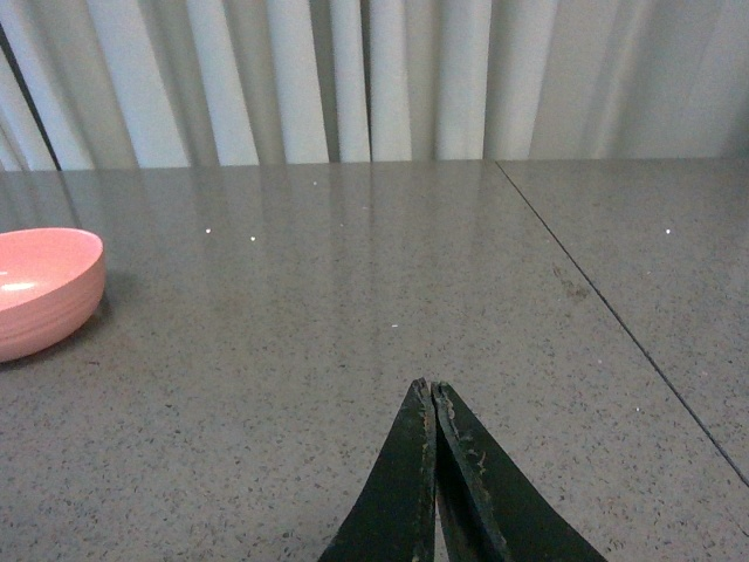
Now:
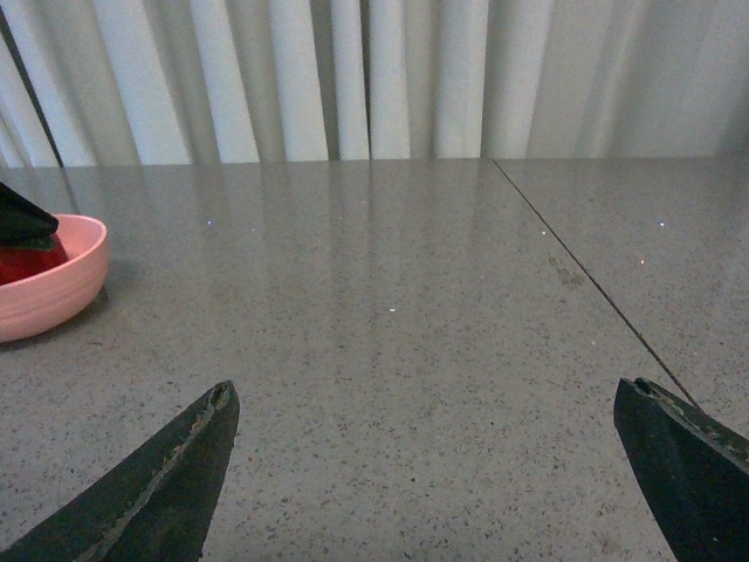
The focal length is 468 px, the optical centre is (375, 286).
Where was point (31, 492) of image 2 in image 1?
[26, 526]
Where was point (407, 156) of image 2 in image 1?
[409, 158]
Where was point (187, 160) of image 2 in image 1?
[186, 163]
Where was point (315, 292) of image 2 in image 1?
[316, 306]
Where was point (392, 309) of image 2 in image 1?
[394, 325]
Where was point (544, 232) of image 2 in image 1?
[548, 240]
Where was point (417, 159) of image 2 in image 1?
[418, 162]
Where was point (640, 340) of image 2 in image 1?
[647, 357]
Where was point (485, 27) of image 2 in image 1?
[487, 27]
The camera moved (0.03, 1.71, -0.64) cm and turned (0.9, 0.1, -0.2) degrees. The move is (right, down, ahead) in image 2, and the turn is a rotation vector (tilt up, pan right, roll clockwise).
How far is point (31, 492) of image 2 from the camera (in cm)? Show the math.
Same point in image 1: (26, 526)
Lens distortion: small
Corrected for the turn = (26, 526) rotated by (-0.9, -0.1, 0.2) degrees = (21, 534)
Parallax in y = 534 - 492 = 42 px
Pixels from centre = 534 - 286 = 248 px
Depth = (focal length * move down - pixels from centre * move ahead) / parallax = (468 * 1.71 - 248 * (-0.64)) / 42 = (800.28 - (-158.72)) / 42 = 959 / 42 = 22.8 cm
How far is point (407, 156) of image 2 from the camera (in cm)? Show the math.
Same point in image 1: (409, 158)
Lens distortion: small
Corrected for the turn = (409, 158) rotated by (-0.9, -0.1, 0.2) degrees = (408, 166)
Parallax in y = 166 - 156 = 10 px
Pixels from centre = 166 - 286 = -120 px
Depth = (focal length * move down - pixels from centre * move ahead) / parallax = (468 * 1.71 - (-120) * (-0.64)) / 10 = (800.28 - 76.8) / 10 = 723.48 / 10 = 72.3 cm
